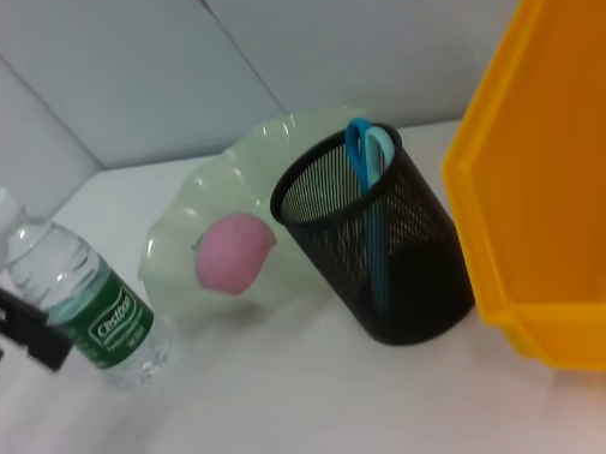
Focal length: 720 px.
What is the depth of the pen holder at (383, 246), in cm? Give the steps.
Physical size ≈ 12.7 cm
Opposite edges: (317, 144), (434, 336)
Apparent size = √((434 - 317)² + (336 - 144)²) = 225 px
Depth = focal length × physical size / apparent size = 720 × 12.7 / 225 = 40.6 cm
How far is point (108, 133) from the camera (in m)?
0.94
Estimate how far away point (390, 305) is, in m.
0.41
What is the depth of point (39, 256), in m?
0.51
